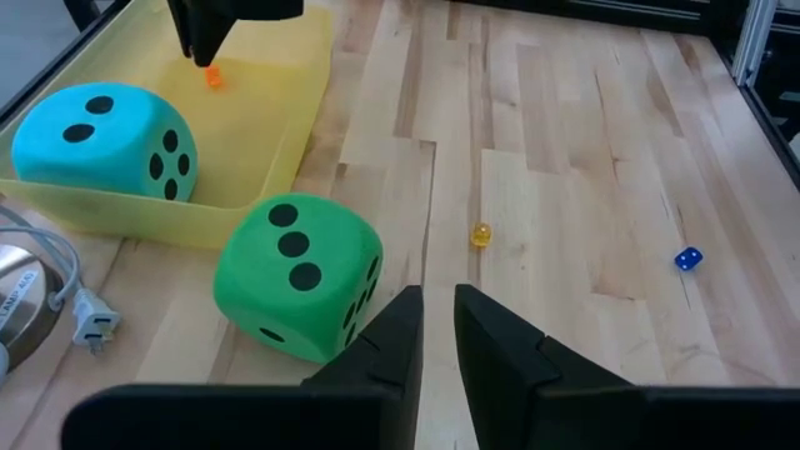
What's the forward offset of the teal die at pixel column 104, row 139 from the fingertips along the tool axis? Round it. Don't use digits.
Six inches.
Please find the distance between the tiny purple die at pixel column 690, row 256 and the gripper's fingertips. Round it. Don't use digits.
Twelve inches.
Up or down, and how much, to bring the fingers in line with the teal die at pixel column 104, row 139 in the wrist camera picture? Round it. Don't use digits.
Up one inch.
I need to line up with the teal die at pixel column 104, row 139. How far sideways? Round it. Don't use digits.
Left eight inches.
